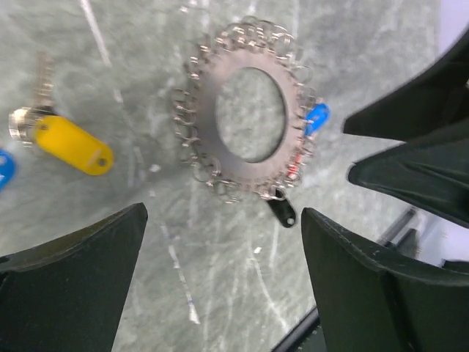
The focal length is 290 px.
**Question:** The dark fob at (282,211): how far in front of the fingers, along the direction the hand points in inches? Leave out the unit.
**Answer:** 3.4

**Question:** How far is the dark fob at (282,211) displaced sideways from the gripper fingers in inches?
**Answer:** right: 2.2

